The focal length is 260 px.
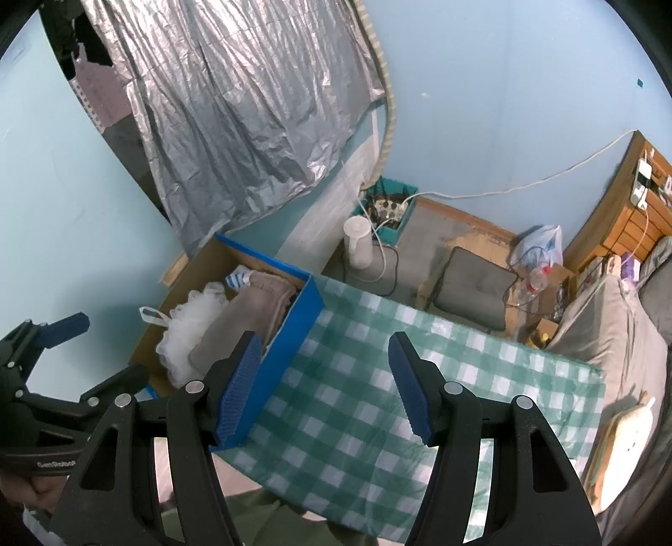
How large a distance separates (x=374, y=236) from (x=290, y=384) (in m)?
1.013

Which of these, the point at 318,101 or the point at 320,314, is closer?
the point at 320,314

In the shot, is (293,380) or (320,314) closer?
(293,380)

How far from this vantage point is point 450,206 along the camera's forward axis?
4.286ft

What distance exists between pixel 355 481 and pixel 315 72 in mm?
940

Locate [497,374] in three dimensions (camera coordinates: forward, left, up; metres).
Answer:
(0.339, -0.291, -0.173)

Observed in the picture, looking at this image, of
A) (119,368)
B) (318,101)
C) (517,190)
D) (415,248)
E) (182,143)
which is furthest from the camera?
(415,248)

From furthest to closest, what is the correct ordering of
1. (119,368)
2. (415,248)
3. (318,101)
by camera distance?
(415,248), (318,101), (119,368)

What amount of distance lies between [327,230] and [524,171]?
99.0cm

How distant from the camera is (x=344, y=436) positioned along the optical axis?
34.4 cm

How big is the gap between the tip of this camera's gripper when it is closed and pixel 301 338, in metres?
0.303

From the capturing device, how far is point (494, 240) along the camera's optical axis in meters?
1.238

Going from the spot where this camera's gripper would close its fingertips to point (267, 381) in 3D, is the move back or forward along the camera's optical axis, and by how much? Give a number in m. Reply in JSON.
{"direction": "forward", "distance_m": 0.231}

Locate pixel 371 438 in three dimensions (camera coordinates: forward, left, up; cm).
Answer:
(33.5, -7.2, -25.8)

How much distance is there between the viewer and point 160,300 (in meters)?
0.524

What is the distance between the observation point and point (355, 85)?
0.765m

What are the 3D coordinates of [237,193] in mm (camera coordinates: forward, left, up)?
(579, 210, 187)

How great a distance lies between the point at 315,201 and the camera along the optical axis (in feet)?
3.268

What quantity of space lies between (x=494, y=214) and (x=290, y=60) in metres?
1.222

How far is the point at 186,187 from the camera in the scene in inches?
17.99

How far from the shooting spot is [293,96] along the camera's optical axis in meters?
0.542

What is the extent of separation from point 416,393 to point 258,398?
33.9 cm

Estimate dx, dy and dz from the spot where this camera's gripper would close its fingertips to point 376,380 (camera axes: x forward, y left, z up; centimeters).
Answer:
(25.3, -8.2, -13.7)

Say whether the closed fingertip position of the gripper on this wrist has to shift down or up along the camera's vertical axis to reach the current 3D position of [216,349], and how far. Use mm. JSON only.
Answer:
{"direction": "down", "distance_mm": 76}

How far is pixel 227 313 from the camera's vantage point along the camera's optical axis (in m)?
0.374

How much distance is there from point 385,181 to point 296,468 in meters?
1.424

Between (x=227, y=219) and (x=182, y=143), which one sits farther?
(x=227, y=219)
